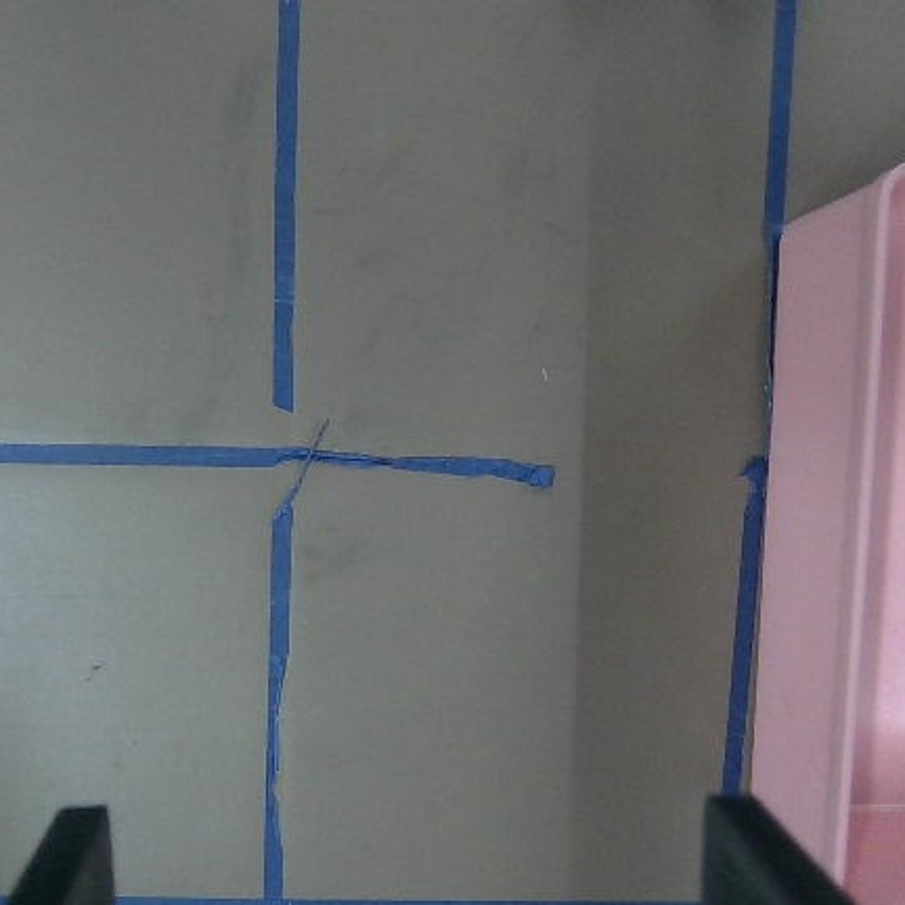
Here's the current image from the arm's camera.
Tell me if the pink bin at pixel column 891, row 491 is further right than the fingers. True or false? True
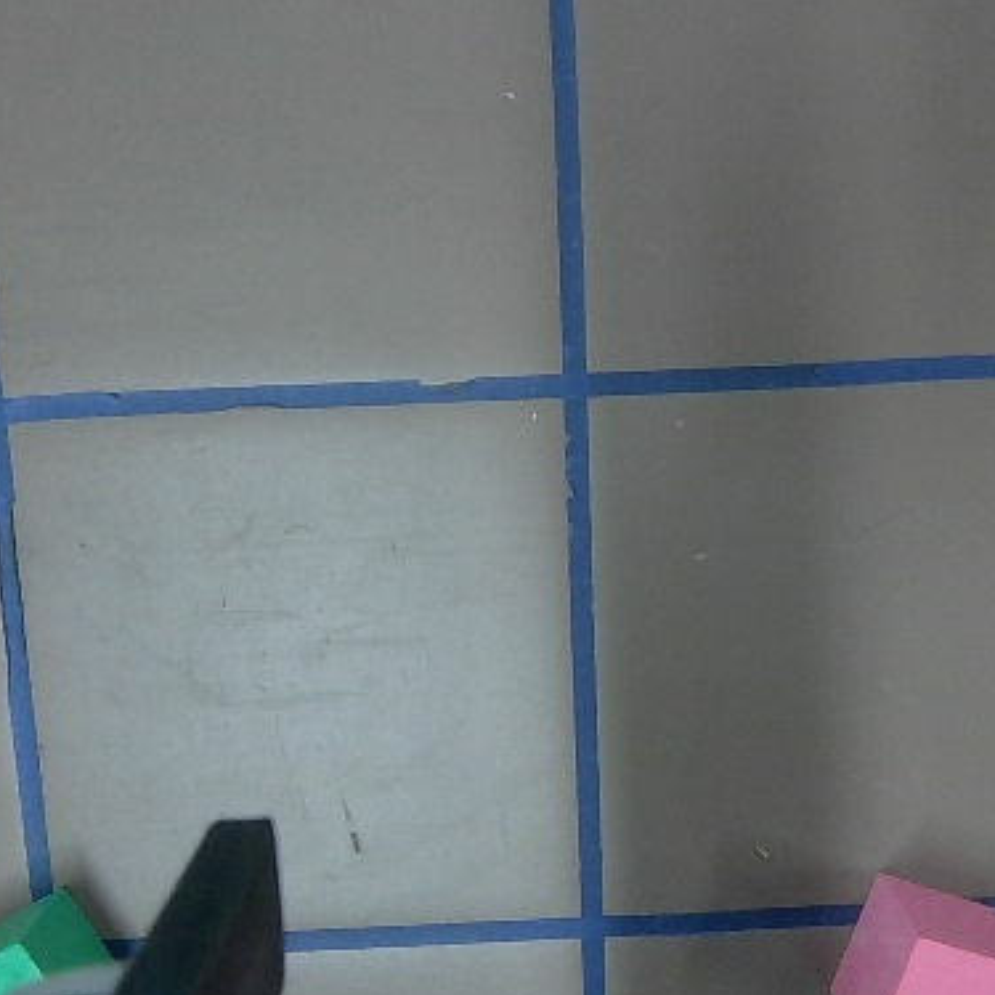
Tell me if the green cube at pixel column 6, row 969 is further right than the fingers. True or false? False
